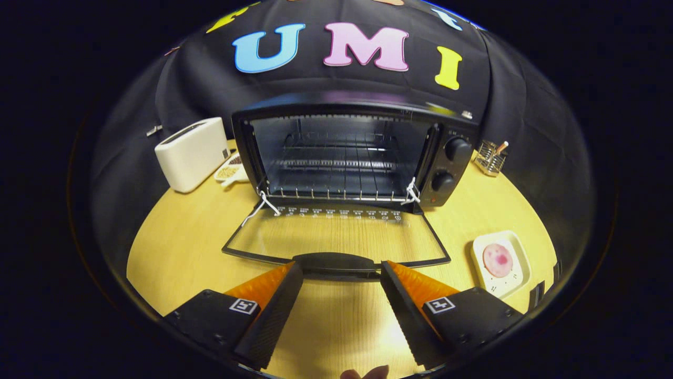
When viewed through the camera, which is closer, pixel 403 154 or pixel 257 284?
pixel 257 284

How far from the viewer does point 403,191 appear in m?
0.274

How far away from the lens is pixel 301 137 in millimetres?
391

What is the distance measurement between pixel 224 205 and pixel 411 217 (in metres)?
0.369

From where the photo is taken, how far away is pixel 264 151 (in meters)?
0.242

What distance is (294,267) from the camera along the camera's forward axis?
0.440 feet

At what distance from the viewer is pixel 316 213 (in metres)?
0.291

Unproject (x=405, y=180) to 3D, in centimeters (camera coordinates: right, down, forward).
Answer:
(10.9, -3.1, 28.2)

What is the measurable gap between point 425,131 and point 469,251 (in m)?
0.234

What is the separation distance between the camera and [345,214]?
28.9cm

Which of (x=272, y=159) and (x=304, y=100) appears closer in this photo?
(x=304, y=100)

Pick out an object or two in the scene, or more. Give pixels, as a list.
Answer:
- table (179, 247)
- toaster oven (347, 152)
- food (498, 259)

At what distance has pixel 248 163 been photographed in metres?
0.230

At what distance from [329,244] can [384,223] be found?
0.096m

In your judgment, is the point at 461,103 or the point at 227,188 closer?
the point at 227,188

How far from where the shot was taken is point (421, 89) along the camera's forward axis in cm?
56.1

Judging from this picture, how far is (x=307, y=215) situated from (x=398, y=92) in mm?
693

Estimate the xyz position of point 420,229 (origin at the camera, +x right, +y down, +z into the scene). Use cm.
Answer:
(13.2, 6.3, 26.3)
